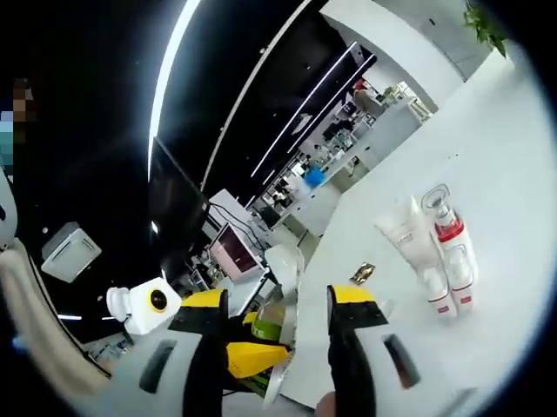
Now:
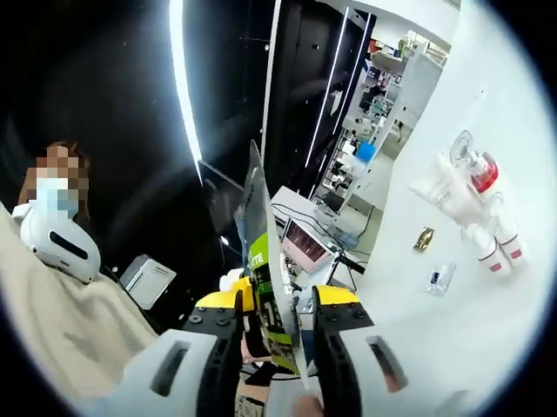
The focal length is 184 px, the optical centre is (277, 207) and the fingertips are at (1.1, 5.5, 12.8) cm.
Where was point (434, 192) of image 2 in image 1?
[397, 232]
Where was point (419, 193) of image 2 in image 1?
[382, 230]
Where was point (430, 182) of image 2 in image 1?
[395, 223]
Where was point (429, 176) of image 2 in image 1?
[395, 217]
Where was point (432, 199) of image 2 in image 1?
[392, 238]
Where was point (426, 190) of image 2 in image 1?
[389, 229]
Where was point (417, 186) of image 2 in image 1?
[382, 223]
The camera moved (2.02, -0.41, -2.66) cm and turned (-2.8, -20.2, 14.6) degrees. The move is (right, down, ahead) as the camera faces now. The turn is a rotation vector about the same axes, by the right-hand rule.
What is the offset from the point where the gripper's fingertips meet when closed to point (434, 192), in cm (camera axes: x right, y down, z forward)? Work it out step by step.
In image 1: (397, 232)
Lens distortion: too large to triangulate
Depth by eye ≈ 14.5 cm
Right of the camera ≈ 17.3 cm
Down from the camera ≈ -1.6 cm
Offset = (right, down, depth) − fingertips = (17.3, -1.6, 14.5) − (1.1, 5.5, 12.8) = (16.2, -7.1, 1.7) cm
Would closing now pinch that exact spot? no
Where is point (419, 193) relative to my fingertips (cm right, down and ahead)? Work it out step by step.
In image 1: (382, 230)
Lens distortion: too large to triangulate
Depth by eye ≈ 16.2 cm
Right of the camera ≈ 16.1 cm
Down from the camera ≈ -1.6 cm
Offset = (right, down, depth) − fingertips = (16.1, -1.6, 16.2) − (1.1, 5.5, 12.8) = (15.0, -7.1, 3.4) cm
Would closing now pinch that exact spot? no
